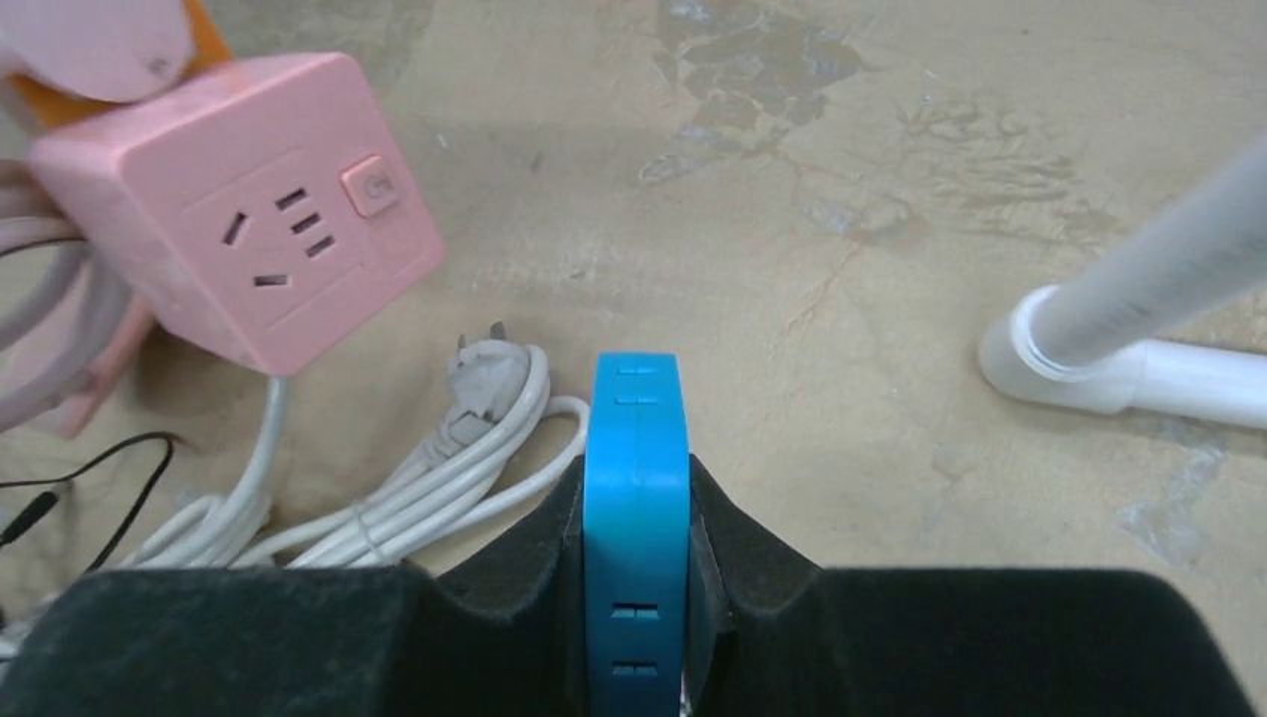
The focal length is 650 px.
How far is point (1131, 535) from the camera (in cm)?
23.6
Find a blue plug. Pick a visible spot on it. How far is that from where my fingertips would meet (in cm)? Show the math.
Where the fingertips would meet: pixel (637, 483), depth ≈ 14.8 cm
Blue plug: pixel (640, 447), depth ≈ 10.5 cm
Forward = object depth − fingertip depth = 10.5 − 14.8 = -4.3 cm
Right of the fingertips ≈ 0.1 cm
Down from the fingertips ≈ -1.3 cm
Total distance = √(forward² + right² + down²) = √((-4.3)² + 0.1² + (-1.3)²) = 4.5 cm
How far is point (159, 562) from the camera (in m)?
0.259
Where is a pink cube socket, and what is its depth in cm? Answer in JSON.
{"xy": [239, 203], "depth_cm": 13.8}
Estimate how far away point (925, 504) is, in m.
0.250
